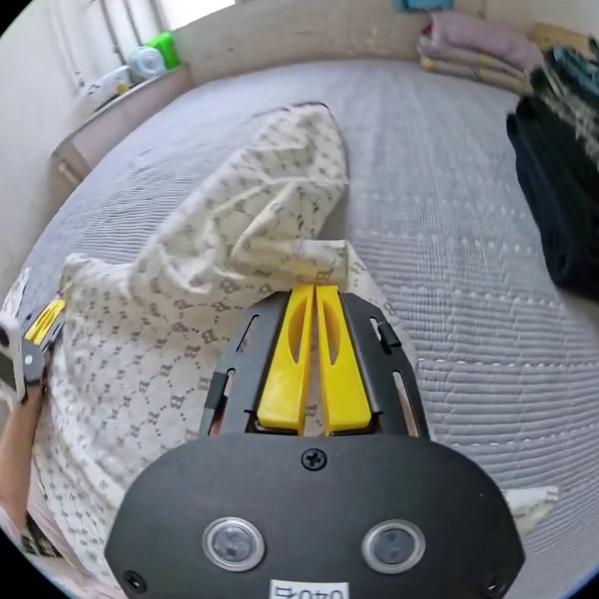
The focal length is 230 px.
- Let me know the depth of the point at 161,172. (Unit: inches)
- I'd say 18.8 inches.
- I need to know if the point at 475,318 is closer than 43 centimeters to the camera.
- Yes
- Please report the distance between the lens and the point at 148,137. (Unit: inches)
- It's roughly 28.5 inches from the lens.
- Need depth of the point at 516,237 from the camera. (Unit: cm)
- 21.0 centimeters or so.
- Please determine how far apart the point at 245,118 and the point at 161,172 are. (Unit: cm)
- Somewhere around 28.9 centimeters.
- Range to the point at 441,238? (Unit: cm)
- I'd say 23.7 centimeters.
